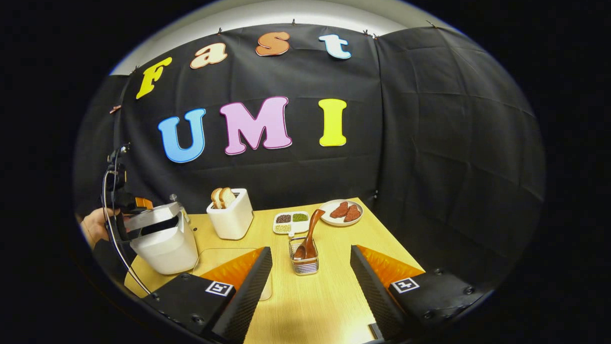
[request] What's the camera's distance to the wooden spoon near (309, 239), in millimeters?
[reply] Approximately 421 millimeters
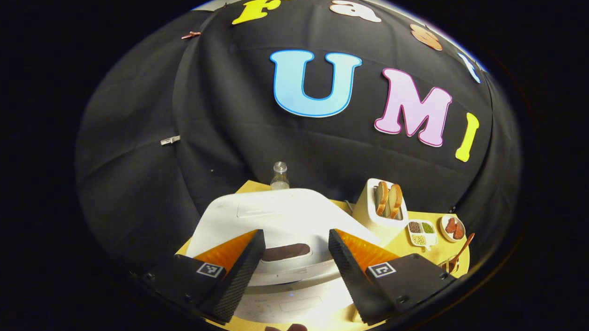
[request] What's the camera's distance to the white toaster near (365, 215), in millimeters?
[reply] Approximately 322 millimeters
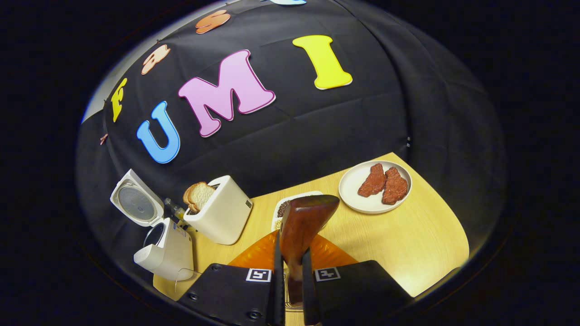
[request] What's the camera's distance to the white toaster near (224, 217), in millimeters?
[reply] Approximately 370 millimeters
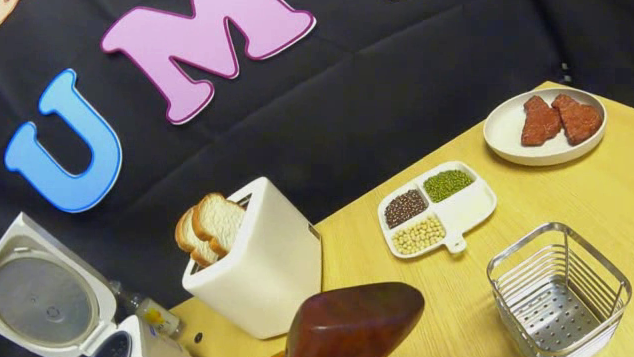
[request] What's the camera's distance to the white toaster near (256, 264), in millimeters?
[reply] Approximately 355 millimeters
